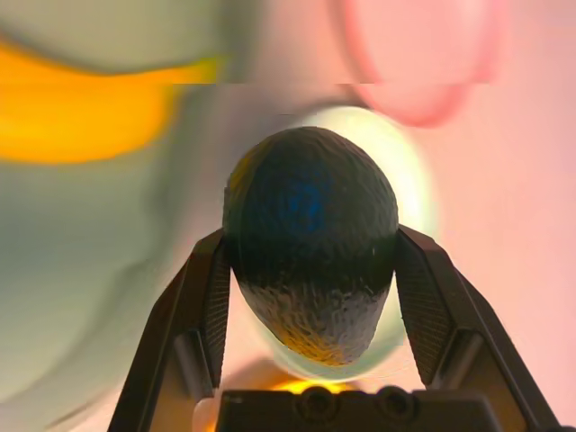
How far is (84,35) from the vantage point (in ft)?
0.562

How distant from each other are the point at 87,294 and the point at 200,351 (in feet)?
0.406

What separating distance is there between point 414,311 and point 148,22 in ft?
0.619

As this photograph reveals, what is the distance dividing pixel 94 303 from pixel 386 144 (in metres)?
0.220

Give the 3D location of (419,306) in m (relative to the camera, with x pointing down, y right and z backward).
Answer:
(0.025, 0.038, -0.099)

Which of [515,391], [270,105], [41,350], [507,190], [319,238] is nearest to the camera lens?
[515,391]

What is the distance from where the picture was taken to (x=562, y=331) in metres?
0.429

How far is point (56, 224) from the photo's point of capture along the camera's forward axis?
0.170 metres

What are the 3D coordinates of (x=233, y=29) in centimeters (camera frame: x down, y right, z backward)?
(-11.1, -3.0, -20.9)

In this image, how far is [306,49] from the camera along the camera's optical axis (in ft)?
0.779

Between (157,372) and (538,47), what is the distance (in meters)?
0.488

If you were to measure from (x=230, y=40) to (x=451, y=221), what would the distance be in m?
0.240

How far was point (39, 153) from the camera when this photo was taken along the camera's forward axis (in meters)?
0.164

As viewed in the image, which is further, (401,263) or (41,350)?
(41,350)

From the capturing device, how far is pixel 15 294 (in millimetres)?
163

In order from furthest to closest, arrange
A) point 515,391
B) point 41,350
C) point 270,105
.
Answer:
1. point 270,105
2. point 41,350
3. point 515,391

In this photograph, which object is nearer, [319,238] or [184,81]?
[319,238]

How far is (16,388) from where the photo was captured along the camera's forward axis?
165mm

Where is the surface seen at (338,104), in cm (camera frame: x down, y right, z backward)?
(-7.9, 4.0, -25.3)

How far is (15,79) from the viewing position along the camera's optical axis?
6.20 inches

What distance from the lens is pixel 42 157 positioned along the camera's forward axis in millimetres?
165

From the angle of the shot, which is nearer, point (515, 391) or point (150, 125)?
point (515, 391)
